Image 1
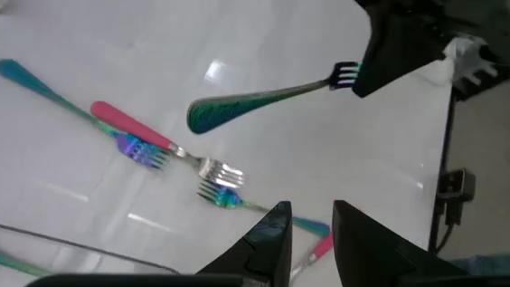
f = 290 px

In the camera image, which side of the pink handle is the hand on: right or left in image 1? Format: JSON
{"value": "right"}
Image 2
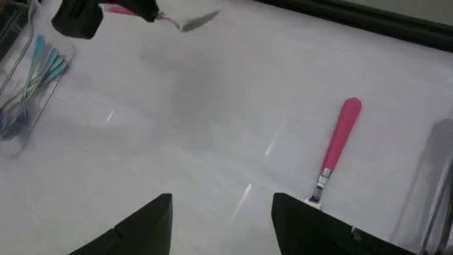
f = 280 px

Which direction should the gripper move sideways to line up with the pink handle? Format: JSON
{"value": "right"}
